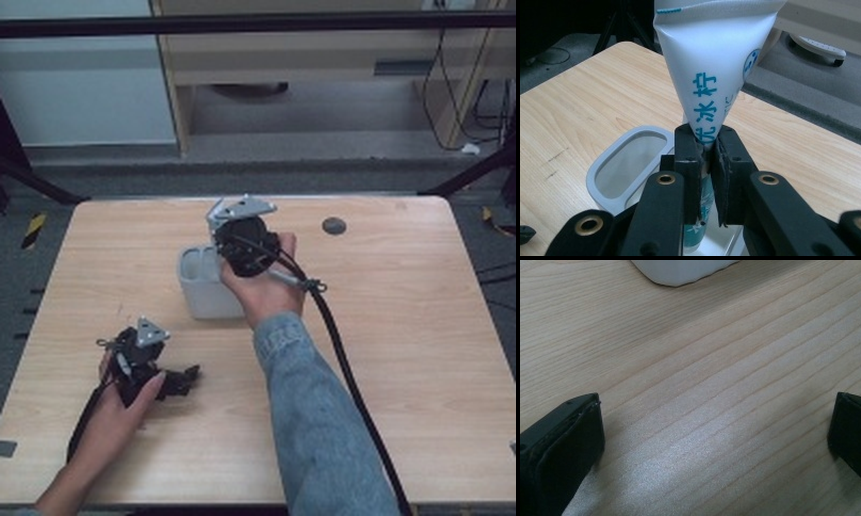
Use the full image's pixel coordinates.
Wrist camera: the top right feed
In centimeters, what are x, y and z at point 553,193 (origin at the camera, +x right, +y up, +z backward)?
(-16.0, -7.7, -26.4)

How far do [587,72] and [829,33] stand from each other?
1.150m

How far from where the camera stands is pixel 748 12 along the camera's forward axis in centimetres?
6.9

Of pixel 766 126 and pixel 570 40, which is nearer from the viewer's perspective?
pixel 766 126

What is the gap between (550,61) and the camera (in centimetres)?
140.7

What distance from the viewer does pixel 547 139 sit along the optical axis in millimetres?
312

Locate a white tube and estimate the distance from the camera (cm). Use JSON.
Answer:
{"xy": [713, 68], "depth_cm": 7.4}

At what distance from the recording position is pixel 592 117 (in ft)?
1.133

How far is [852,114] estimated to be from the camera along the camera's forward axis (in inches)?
51.55

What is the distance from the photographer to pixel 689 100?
8.2 centimetres

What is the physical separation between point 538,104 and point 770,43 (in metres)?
1.605

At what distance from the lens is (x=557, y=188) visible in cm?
26.8

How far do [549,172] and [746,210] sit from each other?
0.282m

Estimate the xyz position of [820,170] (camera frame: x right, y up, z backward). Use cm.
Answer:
(17.6, -5.7, -31.8)

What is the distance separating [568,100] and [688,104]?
0.347m

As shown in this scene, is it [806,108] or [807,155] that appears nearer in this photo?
[807,155]

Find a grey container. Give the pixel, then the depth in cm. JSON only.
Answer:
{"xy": [617, 171], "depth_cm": 19.5}

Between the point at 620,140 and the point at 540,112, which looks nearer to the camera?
the point at 620,140

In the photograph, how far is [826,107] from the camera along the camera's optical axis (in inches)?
52.45
